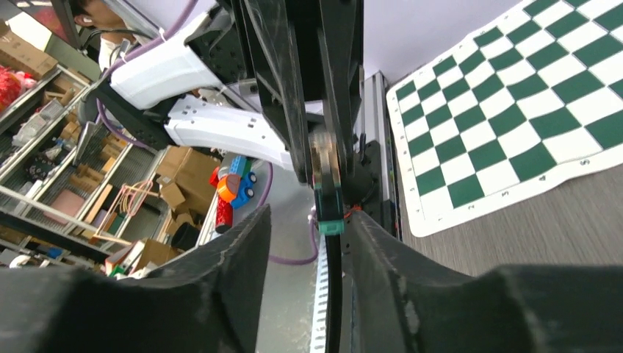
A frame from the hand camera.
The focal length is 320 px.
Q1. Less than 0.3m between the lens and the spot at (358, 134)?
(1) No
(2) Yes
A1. 1

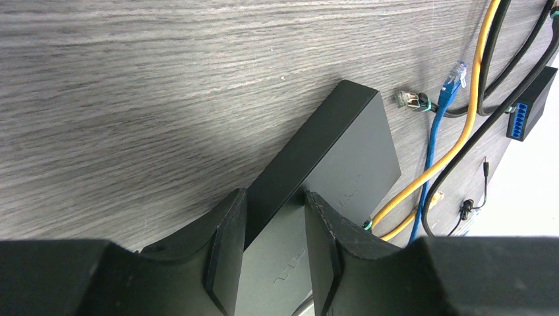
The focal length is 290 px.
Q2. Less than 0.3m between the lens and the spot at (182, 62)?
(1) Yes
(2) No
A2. 1

